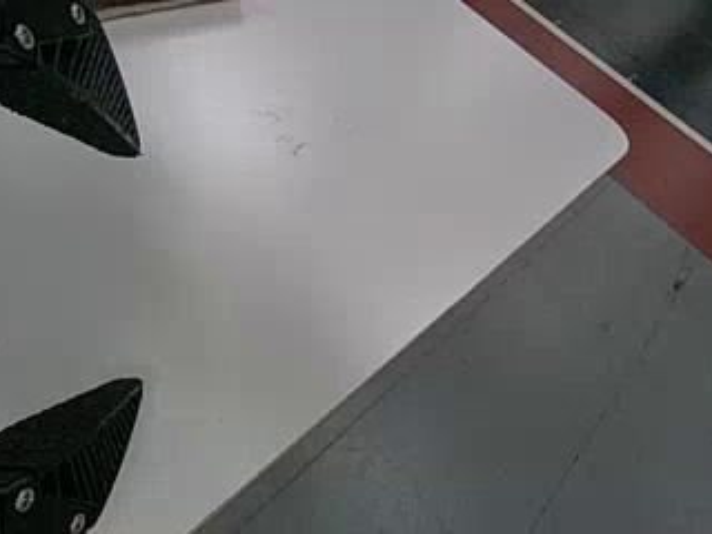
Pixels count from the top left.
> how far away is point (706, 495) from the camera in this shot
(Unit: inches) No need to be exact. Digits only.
51
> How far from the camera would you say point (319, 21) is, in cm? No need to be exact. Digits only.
41
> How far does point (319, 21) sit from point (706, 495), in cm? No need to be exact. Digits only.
152
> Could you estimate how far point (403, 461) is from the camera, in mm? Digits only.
1077
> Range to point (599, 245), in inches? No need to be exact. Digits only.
69
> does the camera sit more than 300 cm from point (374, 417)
no
